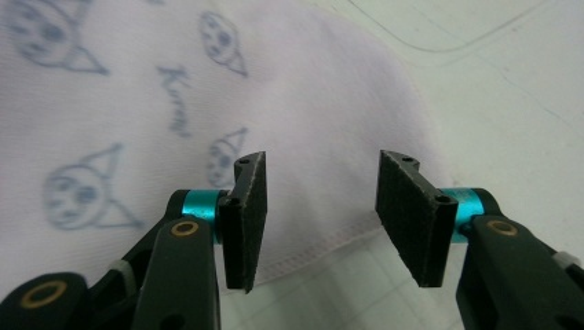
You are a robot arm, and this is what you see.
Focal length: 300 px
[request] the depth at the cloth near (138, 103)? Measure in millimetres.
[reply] 133 millimetres.
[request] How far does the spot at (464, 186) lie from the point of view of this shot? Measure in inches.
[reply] Roughly 4.9 inches from the viewpoint.
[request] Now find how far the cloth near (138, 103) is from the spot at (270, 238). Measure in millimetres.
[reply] Best guess: 84 millimetres.
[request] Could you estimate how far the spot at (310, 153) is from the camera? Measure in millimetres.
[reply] Depth: 133 millimetres.
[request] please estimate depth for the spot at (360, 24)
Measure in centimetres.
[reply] About 16.8 centimetres from the camera.
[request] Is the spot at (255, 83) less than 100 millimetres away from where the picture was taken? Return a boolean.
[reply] False
